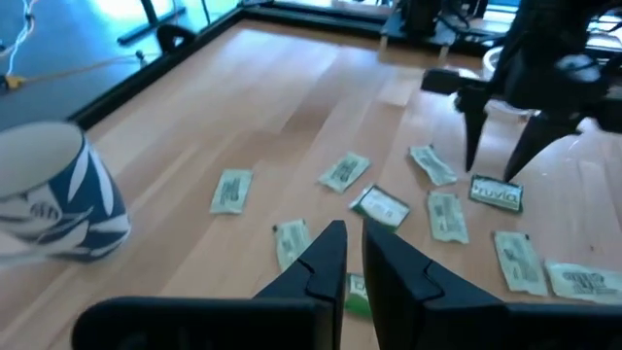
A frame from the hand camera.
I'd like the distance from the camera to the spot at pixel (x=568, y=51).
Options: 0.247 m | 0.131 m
0.247 m
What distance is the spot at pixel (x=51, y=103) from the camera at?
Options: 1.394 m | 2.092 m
2.092 m
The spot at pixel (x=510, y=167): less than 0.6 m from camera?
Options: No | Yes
Yes
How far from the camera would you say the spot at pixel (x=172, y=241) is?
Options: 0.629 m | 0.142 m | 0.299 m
0.299 m
